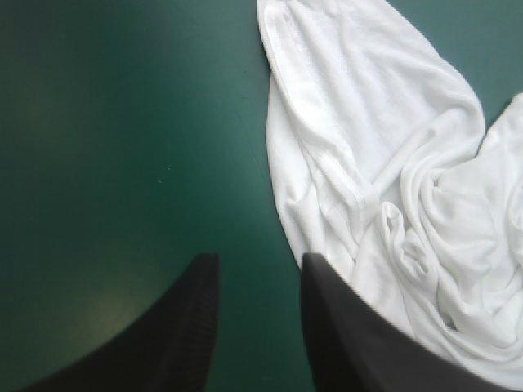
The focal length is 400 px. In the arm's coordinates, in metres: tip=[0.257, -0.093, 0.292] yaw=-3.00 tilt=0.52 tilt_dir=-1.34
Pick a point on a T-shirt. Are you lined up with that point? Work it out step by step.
T-shirt: at (368, 122)
Where the gripper would land: (274, 254)
Gap right in the image ≈ 0.081 m
Gap up in the image ≈ 0.108 m
Image right, in the arm's axes = (cos(yaw), sin(yaw)) = (cos(-3.00), sin(-3.00)) = (-0.990, -0.141)
Image up, in the arm's axes = (-sin(yaw), cos(yaw)) = (0.141, -0.990)
Move = gap right × image right + gap up × image up = 0.081 × (-0.990, -0.141) + 0.108 × (0.141, -0.990) = (-0.065, -0.118) m
Target = tip + move = (0.257, -0.093) + (-0.065, -0.118) = (0.192, -0.211) m
Length of the move = √((-0.065)² + (-0.118)²) = 0.135 m
Lined up (within 0.02 m)? 0.135 ≥ 0.02, so no
